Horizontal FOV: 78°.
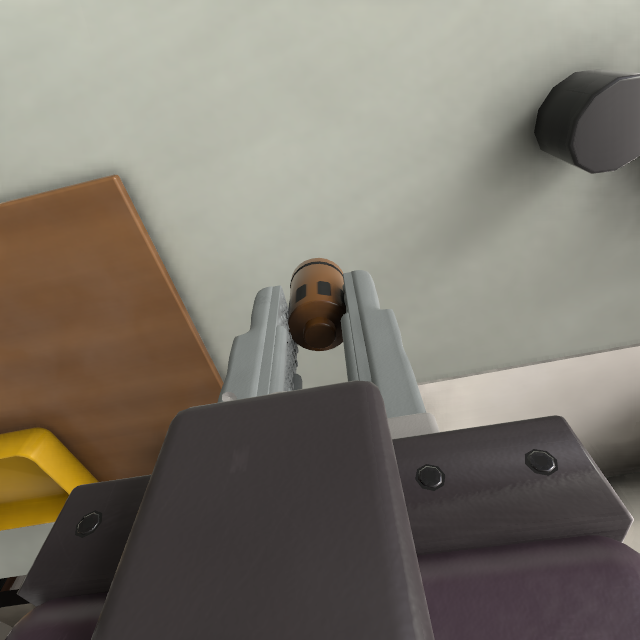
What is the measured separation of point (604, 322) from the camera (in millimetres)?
307

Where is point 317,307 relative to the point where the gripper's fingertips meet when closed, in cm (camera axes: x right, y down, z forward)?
(0.0, 0.0, -1.7)

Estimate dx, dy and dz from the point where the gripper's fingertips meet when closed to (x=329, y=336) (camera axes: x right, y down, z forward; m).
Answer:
(0.004, 0.011, -0.016)

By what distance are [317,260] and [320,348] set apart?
0.041 m

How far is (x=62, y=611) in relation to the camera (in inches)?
2.33

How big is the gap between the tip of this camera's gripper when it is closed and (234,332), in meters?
0.157

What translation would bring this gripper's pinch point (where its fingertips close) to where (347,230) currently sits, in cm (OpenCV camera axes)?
(1.8, -5.4, 9.8)

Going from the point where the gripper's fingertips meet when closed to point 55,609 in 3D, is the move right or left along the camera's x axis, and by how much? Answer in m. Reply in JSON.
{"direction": "left", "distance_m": 0.040}

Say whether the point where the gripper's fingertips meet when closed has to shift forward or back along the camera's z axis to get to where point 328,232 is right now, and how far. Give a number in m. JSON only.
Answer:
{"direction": "forward", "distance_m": 0.098}

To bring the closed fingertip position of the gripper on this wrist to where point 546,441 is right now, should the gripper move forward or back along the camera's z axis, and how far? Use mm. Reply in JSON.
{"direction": "back", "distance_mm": 92}

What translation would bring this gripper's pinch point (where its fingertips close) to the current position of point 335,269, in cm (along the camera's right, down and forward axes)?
(0.7, -1.6, 0.7)

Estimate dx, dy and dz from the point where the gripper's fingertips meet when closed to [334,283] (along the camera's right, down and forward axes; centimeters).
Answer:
(0.6, -1.0, -0.4)

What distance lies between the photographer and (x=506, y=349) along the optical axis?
320mm

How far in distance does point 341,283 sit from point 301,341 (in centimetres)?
2.9

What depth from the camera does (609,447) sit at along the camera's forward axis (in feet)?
1.299

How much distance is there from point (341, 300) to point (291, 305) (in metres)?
0.019

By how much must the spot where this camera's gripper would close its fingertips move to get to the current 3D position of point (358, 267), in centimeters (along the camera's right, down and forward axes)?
(2.7, -3.2, 11.4)

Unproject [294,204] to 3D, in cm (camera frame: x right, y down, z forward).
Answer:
(-1.6, -7.2, 24.5)

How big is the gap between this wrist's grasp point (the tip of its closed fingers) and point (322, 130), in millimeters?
120

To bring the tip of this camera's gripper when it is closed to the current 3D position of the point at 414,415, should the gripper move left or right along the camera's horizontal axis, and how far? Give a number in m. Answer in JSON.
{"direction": "right", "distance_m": 0.021}
